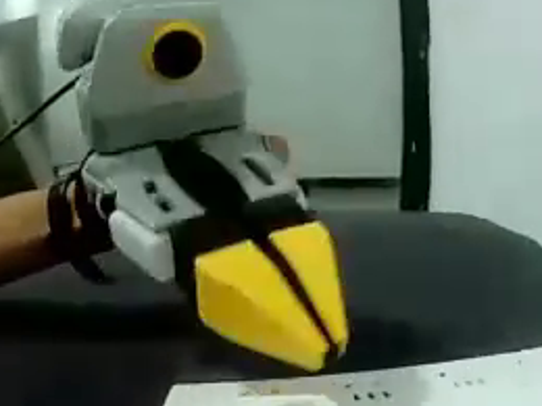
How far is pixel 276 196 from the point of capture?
0.174 meters

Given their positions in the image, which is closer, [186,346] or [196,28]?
[196,28]

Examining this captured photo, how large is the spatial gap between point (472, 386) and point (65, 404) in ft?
0.699

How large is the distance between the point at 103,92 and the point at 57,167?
2.714ft

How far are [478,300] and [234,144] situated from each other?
251mm

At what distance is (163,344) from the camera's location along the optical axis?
0.906 ft

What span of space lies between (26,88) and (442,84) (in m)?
0.833

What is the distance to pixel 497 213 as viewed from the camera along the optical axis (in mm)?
580

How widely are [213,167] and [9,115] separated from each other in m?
0.866

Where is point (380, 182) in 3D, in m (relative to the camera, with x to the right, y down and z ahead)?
(0.228, -0.048, 0.907)

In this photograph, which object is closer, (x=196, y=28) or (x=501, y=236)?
(x=196, y=28)

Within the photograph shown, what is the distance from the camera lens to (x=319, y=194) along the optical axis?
0.913 metres

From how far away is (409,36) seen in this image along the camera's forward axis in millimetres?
804

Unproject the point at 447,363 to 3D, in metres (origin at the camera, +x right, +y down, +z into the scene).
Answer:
(0.087, 0.076, 0.193)

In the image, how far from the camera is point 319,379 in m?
0.186

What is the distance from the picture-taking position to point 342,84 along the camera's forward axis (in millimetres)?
850

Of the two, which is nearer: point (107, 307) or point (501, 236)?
point (107, 307)

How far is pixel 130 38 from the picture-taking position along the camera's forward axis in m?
0.164

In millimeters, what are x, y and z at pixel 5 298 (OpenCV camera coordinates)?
(-252, 80, 354)

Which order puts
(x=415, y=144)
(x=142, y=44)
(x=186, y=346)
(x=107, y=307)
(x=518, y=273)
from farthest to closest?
(x=415, y=144), (x=518, y=273), (x=107, y=307), (x=186, y=346), (x=142, y=44)

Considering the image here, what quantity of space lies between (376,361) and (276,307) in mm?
153

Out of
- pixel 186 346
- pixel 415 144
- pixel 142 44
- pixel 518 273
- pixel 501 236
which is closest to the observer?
pixel 142 44

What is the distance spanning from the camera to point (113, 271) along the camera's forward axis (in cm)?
41.1
